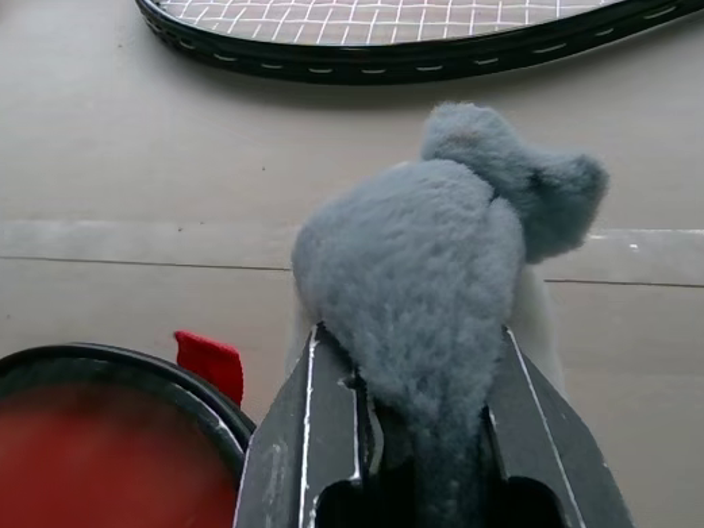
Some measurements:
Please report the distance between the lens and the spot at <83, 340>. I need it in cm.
17.9 cm
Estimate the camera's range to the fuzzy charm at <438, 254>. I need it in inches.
3.0 in
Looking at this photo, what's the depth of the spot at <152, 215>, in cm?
21.4 cm
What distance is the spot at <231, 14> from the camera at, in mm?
296 mm
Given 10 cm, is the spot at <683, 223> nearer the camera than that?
no
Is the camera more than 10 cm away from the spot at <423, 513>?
no
